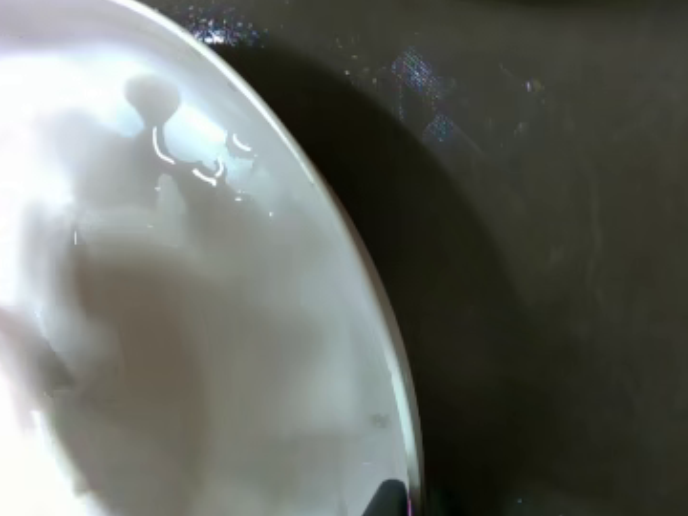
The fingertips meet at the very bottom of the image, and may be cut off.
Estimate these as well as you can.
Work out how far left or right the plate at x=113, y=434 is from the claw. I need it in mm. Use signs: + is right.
-68
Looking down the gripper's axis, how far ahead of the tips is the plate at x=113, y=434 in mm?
39
